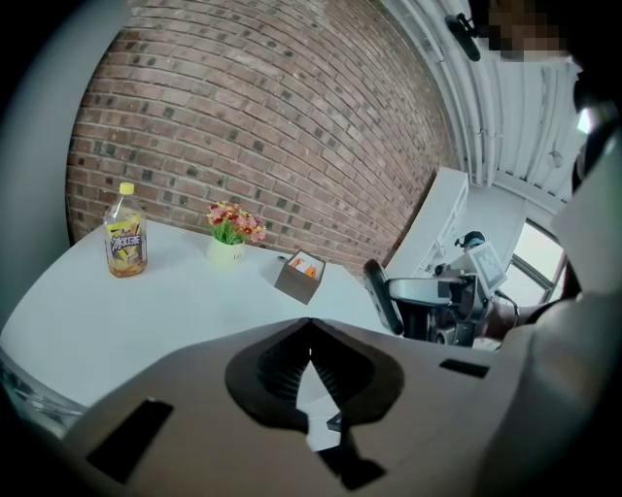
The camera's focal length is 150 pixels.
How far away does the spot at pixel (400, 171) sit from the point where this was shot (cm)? Roughly 89.2 centimetres
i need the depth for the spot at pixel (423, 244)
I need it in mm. Roughly 1091 millimetres
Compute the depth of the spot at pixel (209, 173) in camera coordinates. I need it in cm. Roughly 45.6 centimetres
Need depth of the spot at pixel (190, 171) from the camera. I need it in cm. Roughly 41.8 centimetres
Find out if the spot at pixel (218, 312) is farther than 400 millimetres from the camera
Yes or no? No
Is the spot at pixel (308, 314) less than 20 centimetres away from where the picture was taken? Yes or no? No
